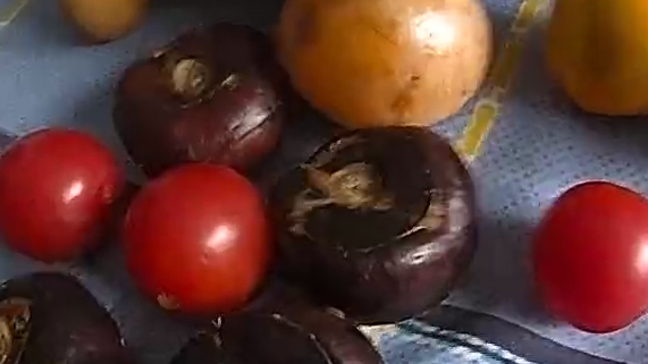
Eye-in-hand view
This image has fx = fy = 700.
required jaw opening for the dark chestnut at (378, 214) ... 37 millimetres
